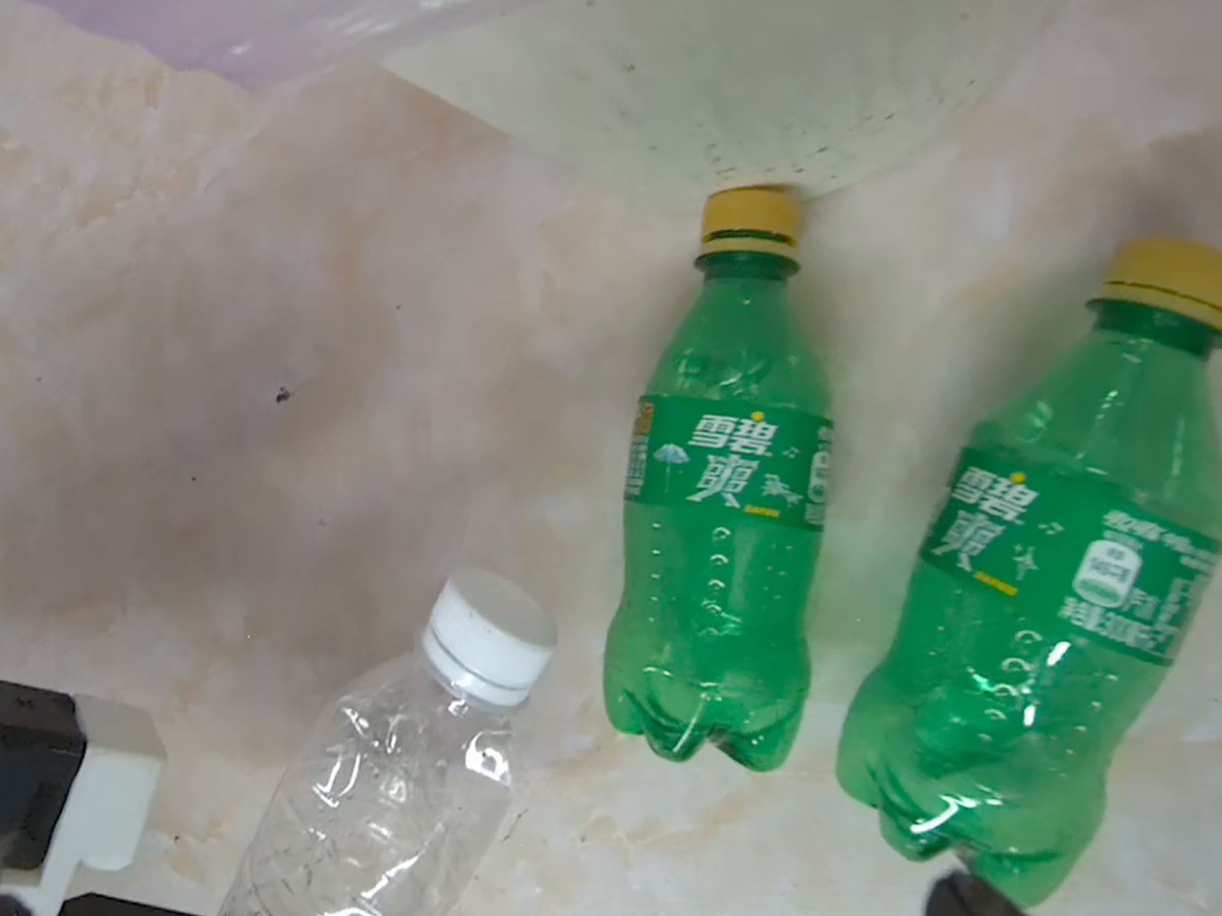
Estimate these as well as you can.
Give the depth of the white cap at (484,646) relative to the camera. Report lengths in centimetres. Close to 27.1 cm.
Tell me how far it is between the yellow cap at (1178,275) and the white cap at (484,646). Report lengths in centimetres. approx 20.1 cm
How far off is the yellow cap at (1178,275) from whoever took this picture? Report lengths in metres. Its depth is about 0.222 m.
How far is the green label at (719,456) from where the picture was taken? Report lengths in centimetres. Close to 25.9 cm.
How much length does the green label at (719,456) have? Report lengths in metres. That's around 0.056 m.
